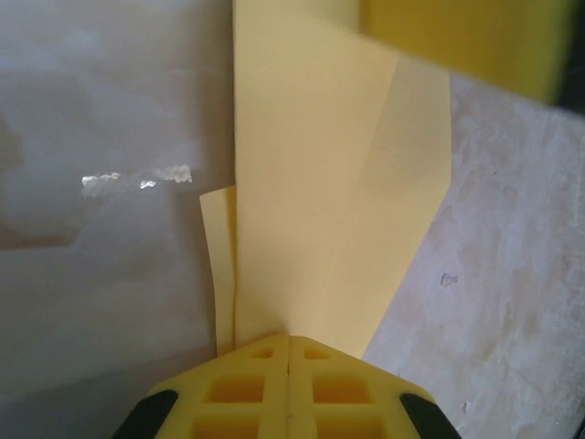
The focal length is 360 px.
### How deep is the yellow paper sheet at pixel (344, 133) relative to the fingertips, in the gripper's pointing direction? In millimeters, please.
31

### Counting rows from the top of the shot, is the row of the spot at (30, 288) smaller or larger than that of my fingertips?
smaller

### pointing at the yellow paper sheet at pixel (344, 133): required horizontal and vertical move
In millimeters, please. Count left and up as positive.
-15, 50

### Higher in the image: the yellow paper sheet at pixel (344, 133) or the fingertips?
the yellow paper sheet at pixel (344, 133)

